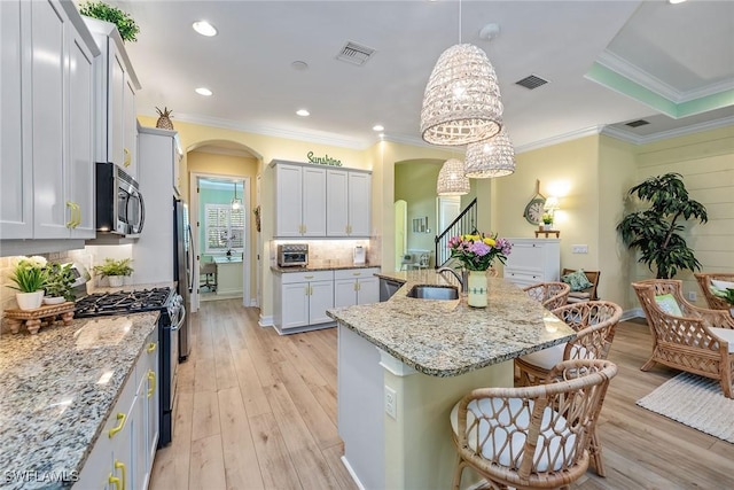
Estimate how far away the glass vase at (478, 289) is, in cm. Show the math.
Edge pixels: (477, 271), (477, 308)
Actual size ≈ 24.3 cm
Apparent size = 308 - 271 = 37 px
Focal length ≈ 310 px
Distance = focal length × actual size / apparent size = 310 × 24.3 / 37 = 203.6 cm
